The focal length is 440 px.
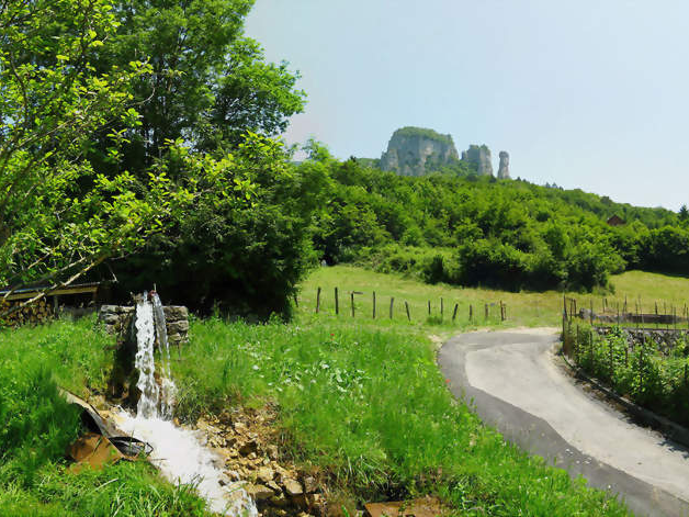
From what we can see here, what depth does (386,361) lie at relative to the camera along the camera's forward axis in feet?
39.5

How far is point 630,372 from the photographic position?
13.3 metres

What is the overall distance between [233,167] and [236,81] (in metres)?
18.4

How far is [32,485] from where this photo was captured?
16.3 ft

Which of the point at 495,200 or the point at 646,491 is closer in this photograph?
the point at 646,491

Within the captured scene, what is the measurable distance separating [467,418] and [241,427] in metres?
4.95

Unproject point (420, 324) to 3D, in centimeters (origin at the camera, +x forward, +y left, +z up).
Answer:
(2629, -454, -392)

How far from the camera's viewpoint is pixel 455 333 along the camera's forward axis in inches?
940

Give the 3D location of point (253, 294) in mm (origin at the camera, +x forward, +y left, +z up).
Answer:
(20603, 4237, -1694)

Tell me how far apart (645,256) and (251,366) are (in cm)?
7786

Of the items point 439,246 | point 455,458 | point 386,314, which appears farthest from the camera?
point 439,246

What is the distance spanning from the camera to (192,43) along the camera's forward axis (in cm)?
1894

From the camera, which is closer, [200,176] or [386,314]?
[200,176]

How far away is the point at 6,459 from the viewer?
5.23 meters

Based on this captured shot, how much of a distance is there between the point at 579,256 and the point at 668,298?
10586 mm

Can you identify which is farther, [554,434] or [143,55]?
[143,55]

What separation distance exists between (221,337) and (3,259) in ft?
18.2

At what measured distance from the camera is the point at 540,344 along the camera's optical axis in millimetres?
21377

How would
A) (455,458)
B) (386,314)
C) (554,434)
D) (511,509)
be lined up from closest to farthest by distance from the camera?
(511,509) → (455,458) → (554,434) → (386,314)

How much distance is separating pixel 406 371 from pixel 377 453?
492 centimetres

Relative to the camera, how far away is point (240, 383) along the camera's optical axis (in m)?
8.28

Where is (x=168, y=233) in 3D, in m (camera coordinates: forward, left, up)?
(17.81, 7.13, 1.02)

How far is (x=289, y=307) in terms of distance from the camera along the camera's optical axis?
2141cm
